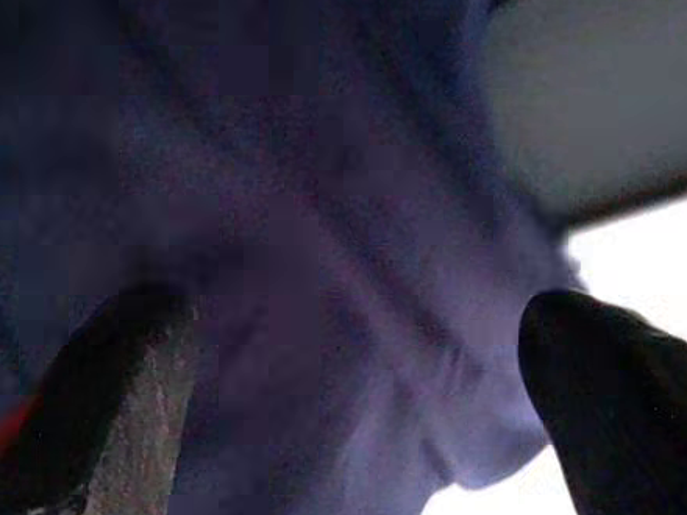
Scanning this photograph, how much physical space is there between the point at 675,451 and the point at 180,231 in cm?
9.2

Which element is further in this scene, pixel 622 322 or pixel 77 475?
pixel 622 322

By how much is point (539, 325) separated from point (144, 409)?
0.059 meters

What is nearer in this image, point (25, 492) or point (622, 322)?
point (25, 492)

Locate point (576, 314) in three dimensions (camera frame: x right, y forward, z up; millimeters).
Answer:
(33, 90, -8)

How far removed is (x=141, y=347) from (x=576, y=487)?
58 millimetres

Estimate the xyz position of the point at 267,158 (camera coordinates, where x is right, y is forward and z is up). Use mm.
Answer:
(-15, 126, 20)

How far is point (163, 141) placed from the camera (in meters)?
0.118

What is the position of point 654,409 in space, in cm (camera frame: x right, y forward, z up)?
(3.3, 6.8, -1.6)

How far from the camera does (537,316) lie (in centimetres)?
9.9

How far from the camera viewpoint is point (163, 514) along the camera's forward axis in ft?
0.268

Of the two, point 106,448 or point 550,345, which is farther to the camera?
point 550,345

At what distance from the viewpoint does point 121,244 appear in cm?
12.0

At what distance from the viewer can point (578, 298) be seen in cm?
9.5

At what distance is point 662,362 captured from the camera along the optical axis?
0.237ft

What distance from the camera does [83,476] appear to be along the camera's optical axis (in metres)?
0.057

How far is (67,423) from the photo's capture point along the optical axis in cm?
6.2

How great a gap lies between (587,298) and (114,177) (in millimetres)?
84

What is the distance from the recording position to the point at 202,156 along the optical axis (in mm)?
121

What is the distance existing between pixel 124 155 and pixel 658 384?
94 mm
